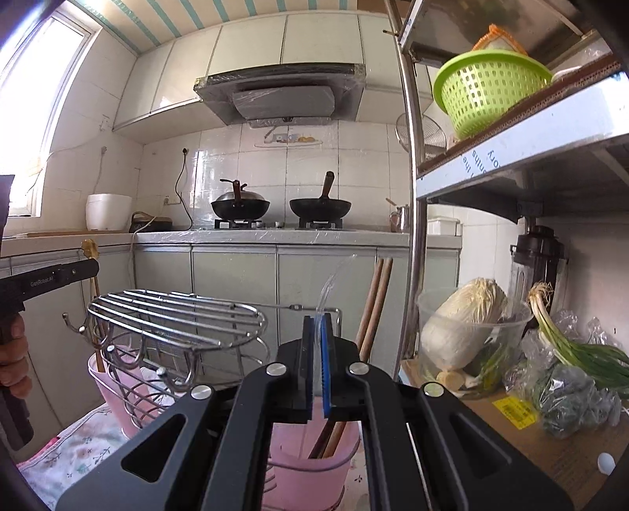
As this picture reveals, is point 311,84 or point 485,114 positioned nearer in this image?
point 485,114

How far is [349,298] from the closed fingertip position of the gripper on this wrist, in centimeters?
85.1

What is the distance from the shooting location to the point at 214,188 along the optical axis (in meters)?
1.502

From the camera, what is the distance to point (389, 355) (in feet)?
3.224

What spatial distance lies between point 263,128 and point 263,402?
1710mm

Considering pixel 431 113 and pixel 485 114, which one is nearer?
pixel 485 114

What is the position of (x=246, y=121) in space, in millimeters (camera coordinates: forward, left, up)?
(1435, 486, 959)

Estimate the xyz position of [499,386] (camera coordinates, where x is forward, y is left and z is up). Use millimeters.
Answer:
(297, -331, -229)

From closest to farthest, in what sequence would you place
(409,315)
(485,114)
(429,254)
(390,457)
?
(390,457) < (485,114) < (409,315) < (429,254)

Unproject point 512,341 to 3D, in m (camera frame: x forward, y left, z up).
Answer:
(0.298, -0.340, -0.142)

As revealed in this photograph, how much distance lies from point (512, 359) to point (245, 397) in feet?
1.488

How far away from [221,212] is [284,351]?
1.214m

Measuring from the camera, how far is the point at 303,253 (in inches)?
37.50

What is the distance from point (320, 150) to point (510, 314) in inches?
55.63

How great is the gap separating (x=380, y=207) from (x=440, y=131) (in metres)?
0.976

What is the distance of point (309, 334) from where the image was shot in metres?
0.111

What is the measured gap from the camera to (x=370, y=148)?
1439 millimetres

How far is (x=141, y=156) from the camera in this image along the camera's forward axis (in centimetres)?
148.4

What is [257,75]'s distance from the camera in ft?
3.019

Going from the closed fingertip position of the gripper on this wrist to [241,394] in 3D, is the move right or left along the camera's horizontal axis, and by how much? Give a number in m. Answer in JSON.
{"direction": "left", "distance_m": 0.025}

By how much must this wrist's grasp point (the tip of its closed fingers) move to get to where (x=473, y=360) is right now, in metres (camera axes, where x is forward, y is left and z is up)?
(0.195, -0.268, -0.136)

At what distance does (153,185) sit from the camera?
1503mm

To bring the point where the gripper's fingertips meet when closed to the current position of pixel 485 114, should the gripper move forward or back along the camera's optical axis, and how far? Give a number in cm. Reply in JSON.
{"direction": "forward", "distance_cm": 5.6}

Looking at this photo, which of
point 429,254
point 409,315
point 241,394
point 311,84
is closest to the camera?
point 241,394

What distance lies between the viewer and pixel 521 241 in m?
0.394

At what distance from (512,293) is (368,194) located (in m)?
1.173

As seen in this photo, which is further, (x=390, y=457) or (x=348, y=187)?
(x=348, y=187)
